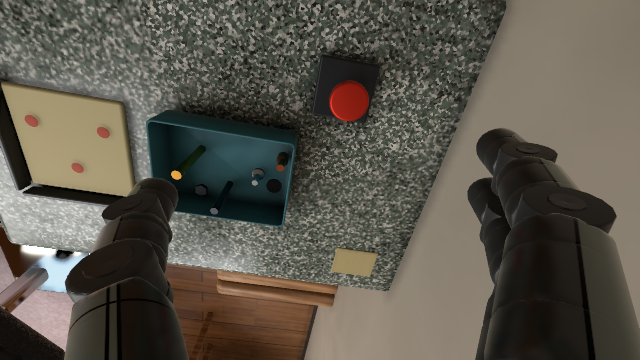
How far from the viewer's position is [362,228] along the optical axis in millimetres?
578

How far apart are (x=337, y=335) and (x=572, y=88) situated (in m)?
1.082

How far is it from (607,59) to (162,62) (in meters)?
0.527

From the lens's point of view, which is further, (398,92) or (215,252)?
(215,252)

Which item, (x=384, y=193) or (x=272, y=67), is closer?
(x=272, y=67)

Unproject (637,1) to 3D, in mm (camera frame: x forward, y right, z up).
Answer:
(234, 261, 146)

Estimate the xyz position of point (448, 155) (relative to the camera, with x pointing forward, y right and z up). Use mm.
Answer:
(492, 222, 42)

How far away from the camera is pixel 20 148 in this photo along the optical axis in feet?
1.627

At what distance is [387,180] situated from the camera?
527mm

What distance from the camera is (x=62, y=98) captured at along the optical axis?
444 millimetres

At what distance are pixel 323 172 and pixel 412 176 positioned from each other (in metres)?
0.163

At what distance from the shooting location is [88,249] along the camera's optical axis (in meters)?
0.603

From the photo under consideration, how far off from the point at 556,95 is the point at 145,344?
388 mm

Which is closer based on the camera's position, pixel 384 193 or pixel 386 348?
pixel 384 193

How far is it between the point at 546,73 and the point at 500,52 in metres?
0.103

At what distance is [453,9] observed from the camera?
1.312 feet

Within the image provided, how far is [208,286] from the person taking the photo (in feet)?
5.755

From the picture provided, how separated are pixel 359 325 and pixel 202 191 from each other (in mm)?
614

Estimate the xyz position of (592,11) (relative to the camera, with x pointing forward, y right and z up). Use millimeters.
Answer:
(272, 259, 160)

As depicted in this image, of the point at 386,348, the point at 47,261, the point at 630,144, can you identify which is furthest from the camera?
the point at 47,261

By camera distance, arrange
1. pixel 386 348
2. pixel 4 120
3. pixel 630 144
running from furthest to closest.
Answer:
pixel 386 348
pixel 4 120
pixel 630 144

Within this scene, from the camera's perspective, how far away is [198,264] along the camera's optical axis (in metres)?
0.623

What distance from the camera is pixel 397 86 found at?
0.448 meters
